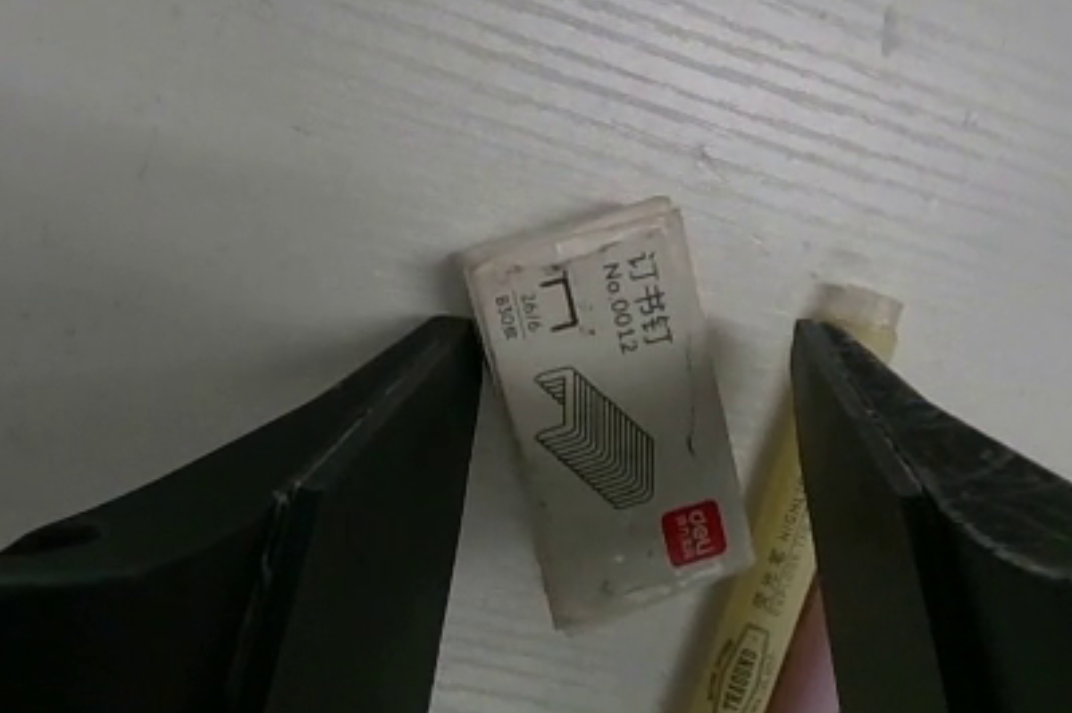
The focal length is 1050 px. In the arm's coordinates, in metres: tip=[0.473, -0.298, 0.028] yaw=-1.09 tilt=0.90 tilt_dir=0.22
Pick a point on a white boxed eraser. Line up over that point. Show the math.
White boxed eraser: at (590, 317)
Where the gripper would land: (630, 341)
Offset right in the image ≈ -0.007 m
Offset up in the image ≈ 0.004 m
Image right, in the arm's axes = (cos(yaw), sin(yaw)) = (cos(-1.09), sin(-1.09)) = (0.462, -0.887)
Image up, in the arm's axes = (-sin(yaw), cos(yaw)) = (0.887, 0.462)
Move = offset right * image right + offset up * image up = -0.007 * (0.462, -0.887) + 0.004 * (0.887, 0.462) = (0.000, 0.008) m
Target = tip + move = (0.473, -0.298) + (0.000, 0.008) = (0.473, -0.290) m
Length of the move = sqrt(0.000^2 + 0.008^2) = 0.008 m
Lined up already (within 0.02 m)? 0.008 < 0.02, so yes
